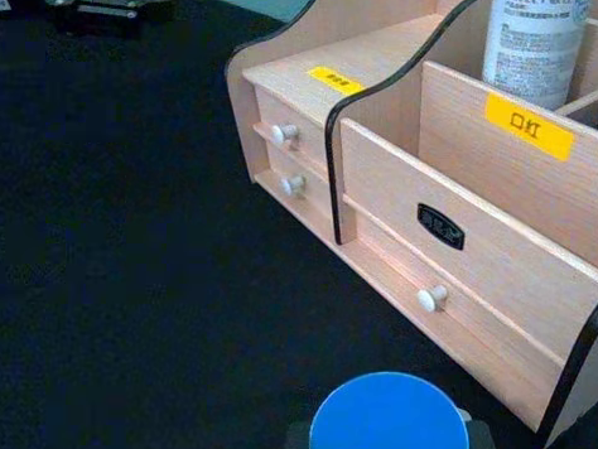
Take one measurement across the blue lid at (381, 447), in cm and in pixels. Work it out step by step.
Actual size ≈ 4.5 cm
Opposite edges: (310, 447), (468, 447)
Size in the image = 468 − 310 = 158 px
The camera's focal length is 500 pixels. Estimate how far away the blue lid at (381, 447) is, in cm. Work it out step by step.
Depth = focal length × actual size / size in the image = 500 × 4.5 / 158 = 14.2 cm
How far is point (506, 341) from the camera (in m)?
0.233
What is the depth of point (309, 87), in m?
0.299
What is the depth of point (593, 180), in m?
0.216
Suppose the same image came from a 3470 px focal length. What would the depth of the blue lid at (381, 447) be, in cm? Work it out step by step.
Depth = focal length × actual size / size in the image = 3470 × 4.5 / 158 = 98.8 cm
